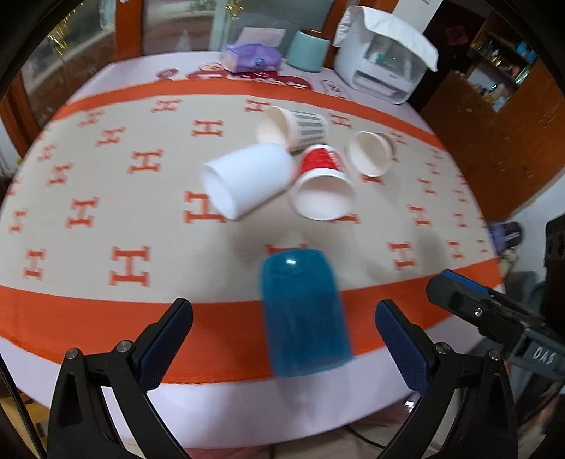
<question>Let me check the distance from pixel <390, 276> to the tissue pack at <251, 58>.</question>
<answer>53.5 cm</answer>
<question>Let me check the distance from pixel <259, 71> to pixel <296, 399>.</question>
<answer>63.5 cm</answer>
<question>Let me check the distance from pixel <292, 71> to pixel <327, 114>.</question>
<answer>23.6 cm</answer>
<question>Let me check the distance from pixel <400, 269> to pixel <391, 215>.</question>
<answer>9.0 cm</answer>
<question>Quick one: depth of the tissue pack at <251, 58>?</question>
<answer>37.8 cm.</answer>
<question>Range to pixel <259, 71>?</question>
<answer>That's 42.5 cm.</answer>
